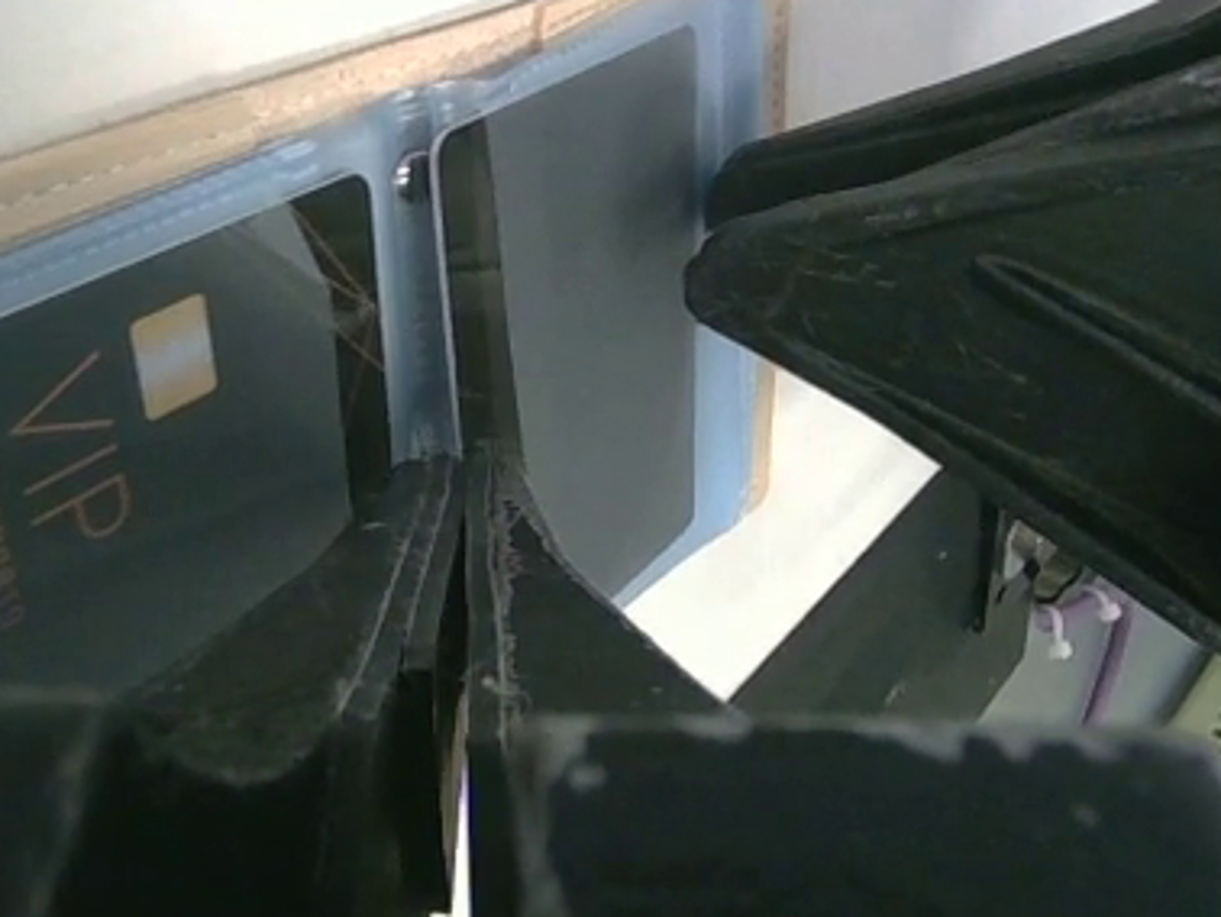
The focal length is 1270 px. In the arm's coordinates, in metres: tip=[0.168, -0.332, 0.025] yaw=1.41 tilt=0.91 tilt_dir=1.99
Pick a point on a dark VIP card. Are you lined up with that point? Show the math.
Dark VIP card: pixel (146, 447)
Spot straight below the gripper: (405, 436)
Gap right in the picture ≈ -0.035 m
Gap up in the picture ≈ 0.014 m
Picture right, in the arm's axes = (cos(yaw), sin(yaw)) = (cos(1.41), sin(1.41)) = (0.160, 0.987)
Picture up, in the arm's axes = (-sin(yaw), cos(yaw)) = (-0.987, 0.160)
Move = gap right · picture right + gap up · picture up = -0.035 · (0.160, 0.987) + 0.014 · (-0.987, 0.160) = (-0.019, -0.032) m
Target = tip + move = (0.168, -0.332) + (-0.019, -0.032) = (0.149, -0.364) m
Distance to move = √((-0.019)² + (-0.032)²) = 0.037 m
Lined up (within 0.02 m)? 0.037 ≥ 0.02, so no
